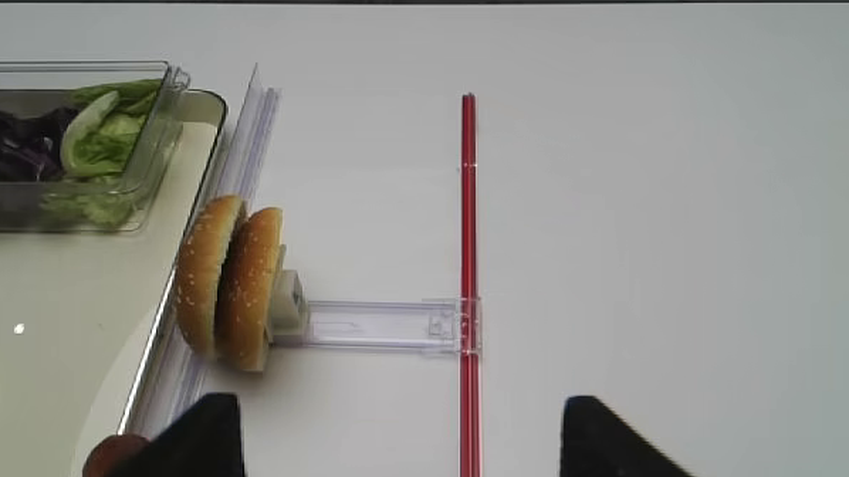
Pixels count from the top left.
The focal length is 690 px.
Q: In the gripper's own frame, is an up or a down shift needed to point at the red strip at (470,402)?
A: down
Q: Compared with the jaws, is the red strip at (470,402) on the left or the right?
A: right
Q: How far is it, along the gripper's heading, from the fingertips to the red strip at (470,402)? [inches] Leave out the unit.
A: 9.4
